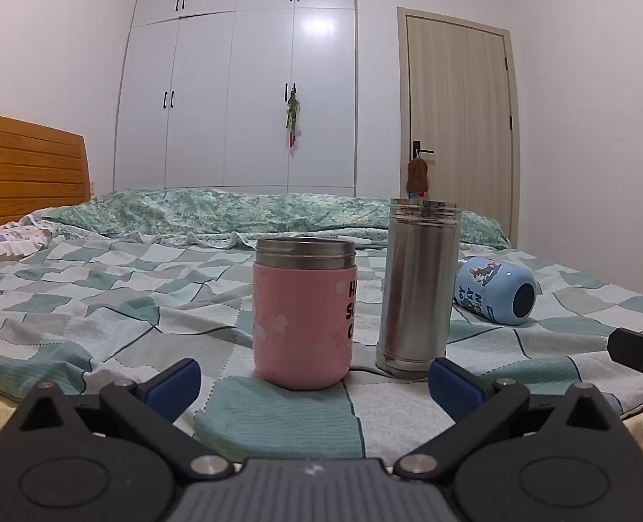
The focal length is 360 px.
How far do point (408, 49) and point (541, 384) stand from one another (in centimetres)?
251.9

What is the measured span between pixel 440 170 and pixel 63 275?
2.25 m

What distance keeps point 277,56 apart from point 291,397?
7.980 feet

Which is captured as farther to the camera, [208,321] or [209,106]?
[209,106]

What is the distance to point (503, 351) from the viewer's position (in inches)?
12.64

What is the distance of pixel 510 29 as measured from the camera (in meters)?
2.11

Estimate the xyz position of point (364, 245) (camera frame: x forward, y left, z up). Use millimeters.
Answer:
(1051, -125, 45)

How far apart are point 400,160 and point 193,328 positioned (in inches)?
84.55

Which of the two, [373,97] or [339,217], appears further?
[373,97]

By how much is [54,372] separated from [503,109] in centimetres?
280.4

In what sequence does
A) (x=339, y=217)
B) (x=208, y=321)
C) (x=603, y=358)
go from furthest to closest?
(x=339, y=217), (x=208, y=321), (x=603, y=358)

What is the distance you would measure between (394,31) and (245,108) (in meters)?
1.19

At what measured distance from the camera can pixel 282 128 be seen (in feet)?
7.30

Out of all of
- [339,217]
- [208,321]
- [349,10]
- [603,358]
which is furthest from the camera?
[349,10]

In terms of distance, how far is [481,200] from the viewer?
2.32 m

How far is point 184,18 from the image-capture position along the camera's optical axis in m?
2.07

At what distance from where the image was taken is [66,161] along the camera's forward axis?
5.221 ft

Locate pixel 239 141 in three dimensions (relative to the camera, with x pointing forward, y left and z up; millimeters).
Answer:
(2233, 540, 792)

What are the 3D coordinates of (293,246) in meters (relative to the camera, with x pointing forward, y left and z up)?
(0.260, 0.020, 0.011)

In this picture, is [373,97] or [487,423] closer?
[487,423]

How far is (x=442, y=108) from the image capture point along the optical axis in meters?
2.22

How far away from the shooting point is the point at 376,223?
112.4 cm

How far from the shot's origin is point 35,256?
808 millimetres
